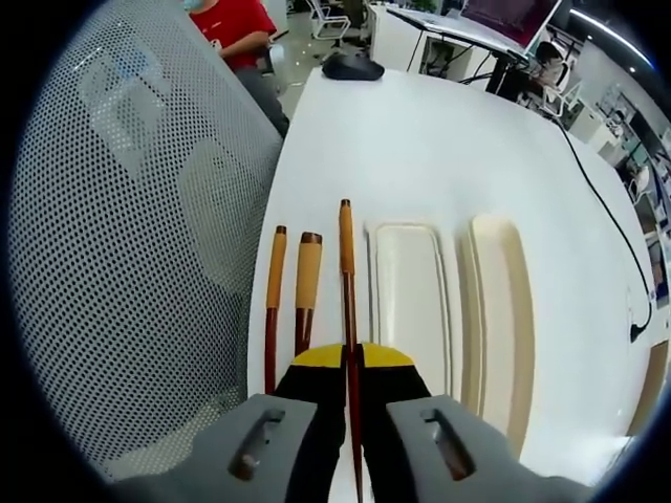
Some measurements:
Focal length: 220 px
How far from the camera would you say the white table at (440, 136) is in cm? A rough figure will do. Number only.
22
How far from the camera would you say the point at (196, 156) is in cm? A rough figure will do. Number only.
12
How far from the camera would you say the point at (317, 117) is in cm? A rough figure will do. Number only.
23
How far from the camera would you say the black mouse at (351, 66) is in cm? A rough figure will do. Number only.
27
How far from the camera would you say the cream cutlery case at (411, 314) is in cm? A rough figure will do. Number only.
14
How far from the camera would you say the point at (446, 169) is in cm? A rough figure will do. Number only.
20
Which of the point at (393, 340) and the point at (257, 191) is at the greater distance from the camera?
point at (257, 191)
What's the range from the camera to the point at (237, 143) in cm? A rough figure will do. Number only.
16
